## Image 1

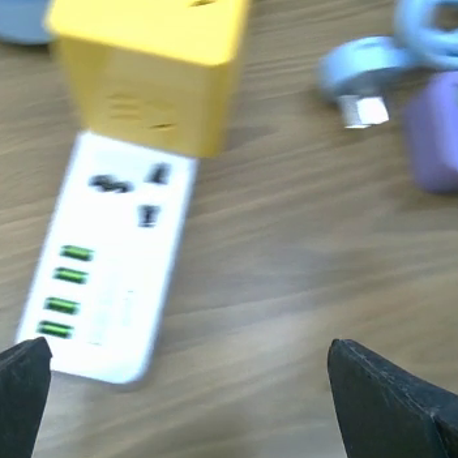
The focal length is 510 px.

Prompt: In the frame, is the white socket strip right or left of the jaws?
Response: Left.

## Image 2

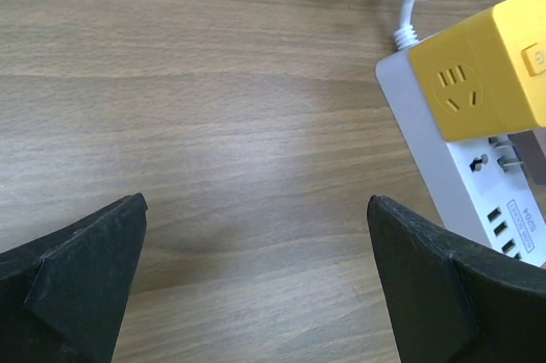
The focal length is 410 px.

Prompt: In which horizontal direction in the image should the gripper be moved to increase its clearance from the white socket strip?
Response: Left.

